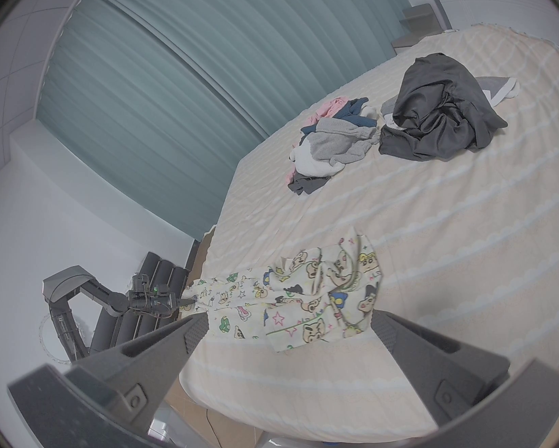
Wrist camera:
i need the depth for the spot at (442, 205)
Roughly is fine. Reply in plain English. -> Measured from the camera, the spot at (442, 205) is 0.24 m away.
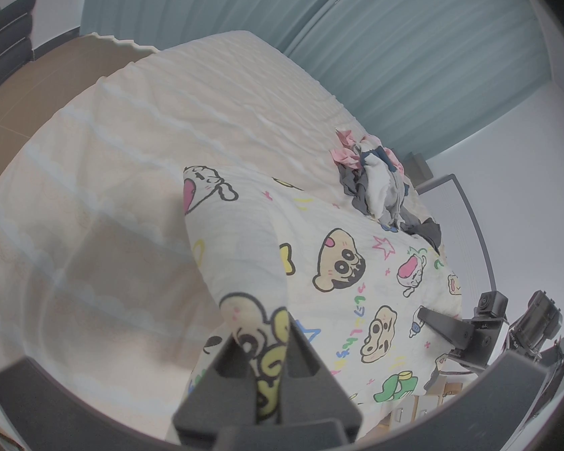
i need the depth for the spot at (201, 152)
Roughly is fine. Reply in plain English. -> Measured from the camera, the spot at (201, 152) is 0.21 m away.
